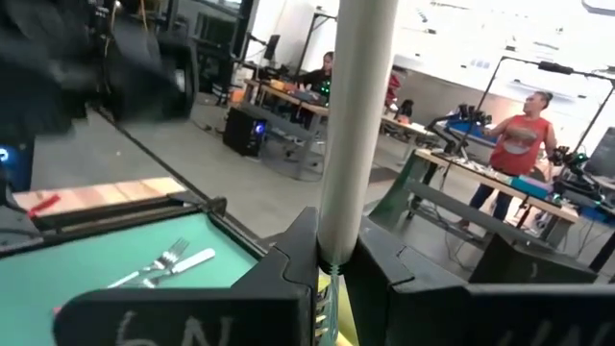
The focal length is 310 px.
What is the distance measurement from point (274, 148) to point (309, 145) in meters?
0.49

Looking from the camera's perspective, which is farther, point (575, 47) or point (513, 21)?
point (513, 21)

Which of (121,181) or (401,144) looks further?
(401,144)

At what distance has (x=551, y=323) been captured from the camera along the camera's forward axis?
0.116ft

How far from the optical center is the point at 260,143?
145.50 inches

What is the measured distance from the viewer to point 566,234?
230.7 cm

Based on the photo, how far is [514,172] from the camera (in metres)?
2.76

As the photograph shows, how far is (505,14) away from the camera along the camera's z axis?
13.458 feet

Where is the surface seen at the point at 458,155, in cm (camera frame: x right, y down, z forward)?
(152.8, -14.6, 310.9)

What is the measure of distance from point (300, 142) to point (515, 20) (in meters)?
3.24

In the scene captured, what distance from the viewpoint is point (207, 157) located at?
3310mm

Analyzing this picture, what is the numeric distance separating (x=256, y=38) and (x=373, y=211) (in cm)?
309.9

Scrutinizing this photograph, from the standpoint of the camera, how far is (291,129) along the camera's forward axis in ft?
11.67

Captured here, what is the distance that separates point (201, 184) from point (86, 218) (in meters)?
2.24

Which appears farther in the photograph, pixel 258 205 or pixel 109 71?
pixel 258 205

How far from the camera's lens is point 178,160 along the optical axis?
2988mm

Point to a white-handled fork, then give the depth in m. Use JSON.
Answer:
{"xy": [355, 125], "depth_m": 0.059}

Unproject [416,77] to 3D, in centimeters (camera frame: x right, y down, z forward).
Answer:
(180.2, -150.3, 507.1)
